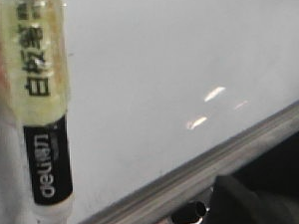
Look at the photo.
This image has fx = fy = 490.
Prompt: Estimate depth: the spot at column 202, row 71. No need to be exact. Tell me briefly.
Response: Maybe 24 cm.

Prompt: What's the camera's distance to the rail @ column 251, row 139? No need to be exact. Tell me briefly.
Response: Around 29 cm.

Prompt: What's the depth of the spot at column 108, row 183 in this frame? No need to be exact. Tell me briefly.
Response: 21 cm, roughly.

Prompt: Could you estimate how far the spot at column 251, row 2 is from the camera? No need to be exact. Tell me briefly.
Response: Maybe 26 cm.

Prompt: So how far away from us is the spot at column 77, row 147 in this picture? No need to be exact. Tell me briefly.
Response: Somewhere near 19 cm.

